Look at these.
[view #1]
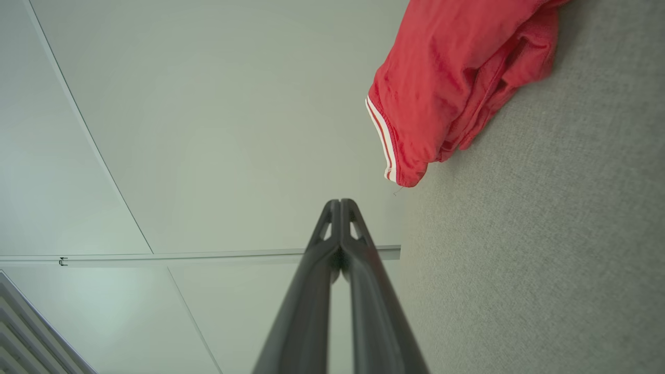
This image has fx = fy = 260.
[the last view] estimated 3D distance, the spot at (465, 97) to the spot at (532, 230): 9.1 cm
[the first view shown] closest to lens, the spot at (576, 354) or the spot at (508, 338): The spot at (576, 354)
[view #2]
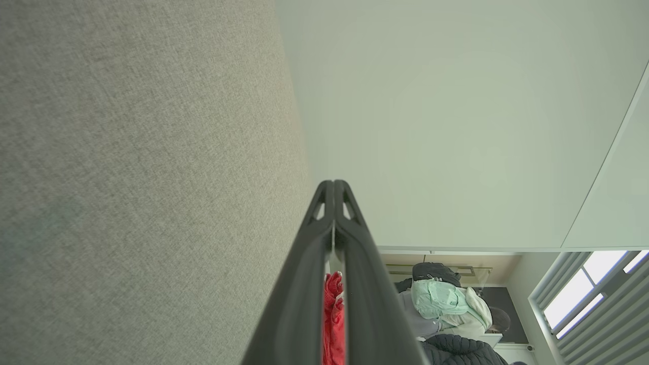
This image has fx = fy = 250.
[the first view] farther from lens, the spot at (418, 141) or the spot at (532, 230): The spot at (418, 141)
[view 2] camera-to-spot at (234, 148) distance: 21.2 cm
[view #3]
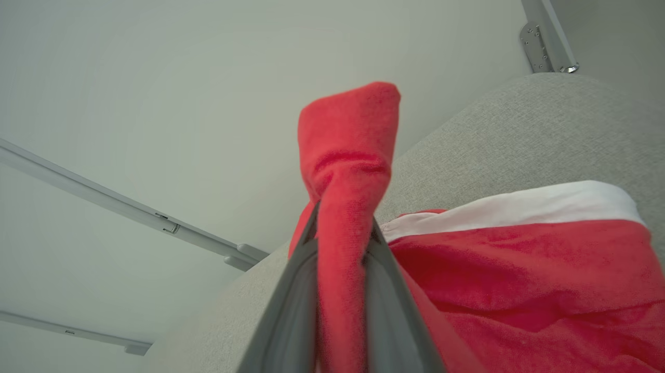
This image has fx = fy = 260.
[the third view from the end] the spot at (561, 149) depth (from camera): 12.7 cm
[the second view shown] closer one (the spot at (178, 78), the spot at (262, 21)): The spot at (178, 78)
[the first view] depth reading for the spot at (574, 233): 12.6 cm
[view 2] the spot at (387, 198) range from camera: 80.2 cm
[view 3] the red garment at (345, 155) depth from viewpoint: 9.1 cm
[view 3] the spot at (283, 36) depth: 40.8 cm
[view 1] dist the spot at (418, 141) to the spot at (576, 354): 16.3 cm
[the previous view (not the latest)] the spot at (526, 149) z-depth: 65.4 cm
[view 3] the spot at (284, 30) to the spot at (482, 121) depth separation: 14.0 cm
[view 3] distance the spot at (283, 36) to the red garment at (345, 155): 39.8 cm
